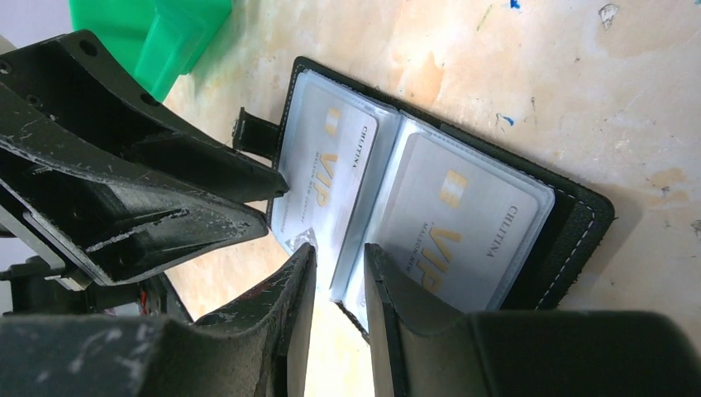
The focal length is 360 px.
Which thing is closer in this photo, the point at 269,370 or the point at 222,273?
the point at 269,370

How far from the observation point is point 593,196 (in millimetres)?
92

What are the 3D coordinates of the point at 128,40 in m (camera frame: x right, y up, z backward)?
(-0.181, 0.130, -0.288)

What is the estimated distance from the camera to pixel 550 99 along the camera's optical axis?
0.10 metres

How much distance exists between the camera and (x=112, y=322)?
3.3cm

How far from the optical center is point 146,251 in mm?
174

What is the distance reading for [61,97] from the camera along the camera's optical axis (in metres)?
0.16

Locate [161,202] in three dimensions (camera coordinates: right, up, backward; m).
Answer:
(-0.083, -0.001, -0.156)

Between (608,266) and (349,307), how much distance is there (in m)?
0.11

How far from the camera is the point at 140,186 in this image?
0.14 meters

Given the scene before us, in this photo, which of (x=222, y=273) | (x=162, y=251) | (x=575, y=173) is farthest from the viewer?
(x=222, y=273)

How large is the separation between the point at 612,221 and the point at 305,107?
0.13 m

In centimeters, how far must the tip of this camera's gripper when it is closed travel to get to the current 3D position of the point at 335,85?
7.2

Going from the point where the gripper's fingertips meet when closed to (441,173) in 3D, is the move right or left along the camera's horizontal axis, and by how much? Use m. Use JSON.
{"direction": "right", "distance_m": 0.035}

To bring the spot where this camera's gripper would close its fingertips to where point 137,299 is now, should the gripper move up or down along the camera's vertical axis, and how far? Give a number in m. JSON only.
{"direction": "down", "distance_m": 0.115}

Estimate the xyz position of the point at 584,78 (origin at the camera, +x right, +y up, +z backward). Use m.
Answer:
(0.063, 0.033, -0.095)

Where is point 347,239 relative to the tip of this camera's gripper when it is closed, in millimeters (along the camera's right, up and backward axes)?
(3, 4, -7)

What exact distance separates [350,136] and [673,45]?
10.1 centimetres

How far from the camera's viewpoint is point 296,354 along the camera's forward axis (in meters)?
0.09

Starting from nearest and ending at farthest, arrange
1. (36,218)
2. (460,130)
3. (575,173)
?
(575,173) < (460,130) < (36,218)

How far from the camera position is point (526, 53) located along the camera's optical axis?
0.345ft

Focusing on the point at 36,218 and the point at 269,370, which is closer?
the point at 269,370

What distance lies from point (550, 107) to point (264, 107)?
0.549 ft

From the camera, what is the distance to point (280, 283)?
99 millimetres

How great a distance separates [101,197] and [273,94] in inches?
4.16

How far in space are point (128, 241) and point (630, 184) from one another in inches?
7.78

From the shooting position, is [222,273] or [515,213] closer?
[515,213]
